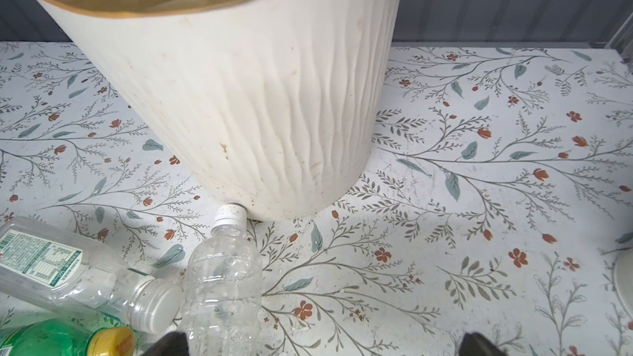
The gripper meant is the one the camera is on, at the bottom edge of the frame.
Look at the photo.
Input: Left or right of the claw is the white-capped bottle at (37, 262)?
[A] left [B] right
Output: [A] left
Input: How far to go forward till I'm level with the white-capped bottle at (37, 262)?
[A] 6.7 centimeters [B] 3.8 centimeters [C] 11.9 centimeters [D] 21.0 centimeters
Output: [C] 11.9 centimeters
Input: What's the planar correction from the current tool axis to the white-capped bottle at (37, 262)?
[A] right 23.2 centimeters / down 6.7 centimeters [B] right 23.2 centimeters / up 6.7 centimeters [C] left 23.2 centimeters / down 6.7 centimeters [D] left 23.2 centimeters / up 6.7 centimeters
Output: [C] left 23.2 centimeters / down 6.7 centimeters
